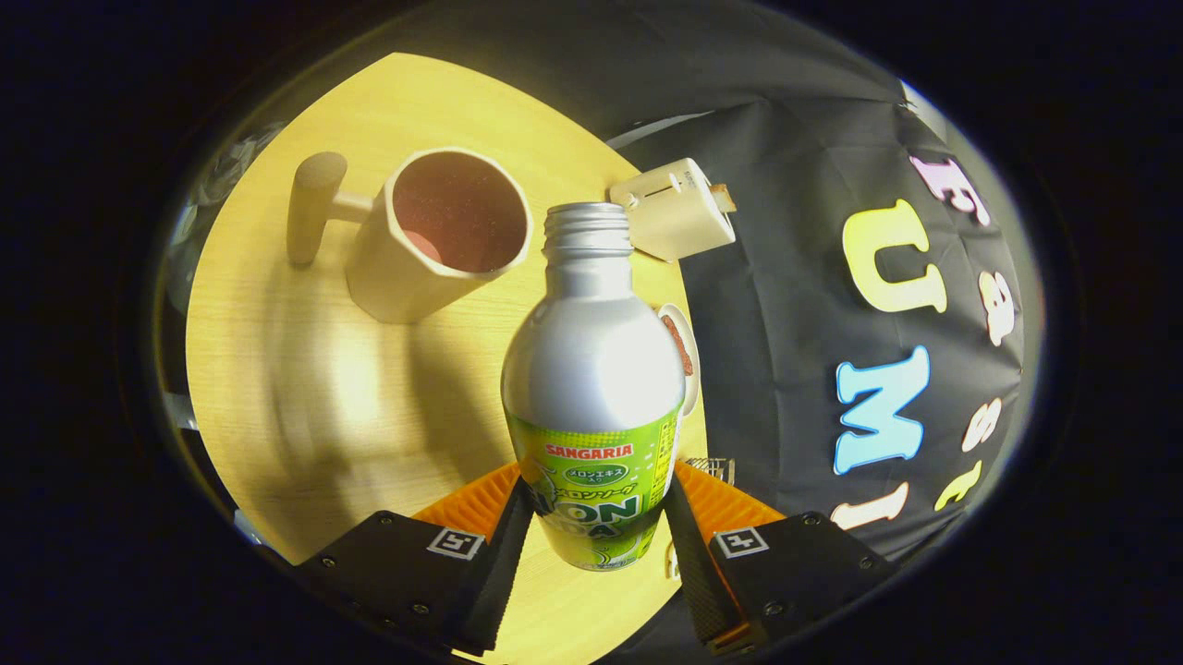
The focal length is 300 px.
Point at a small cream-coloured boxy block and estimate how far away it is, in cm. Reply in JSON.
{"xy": [679, 206], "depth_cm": 42.3}
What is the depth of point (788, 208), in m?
0.582
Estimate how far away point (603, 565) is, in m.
0.115
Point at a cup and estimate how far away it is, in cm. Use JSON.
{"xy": [445, 232], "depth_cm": 21.8}
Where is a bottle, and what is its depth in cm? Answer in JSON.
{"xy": [593, 377], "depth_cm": 8.0}
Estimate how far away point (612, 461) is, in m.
0.086
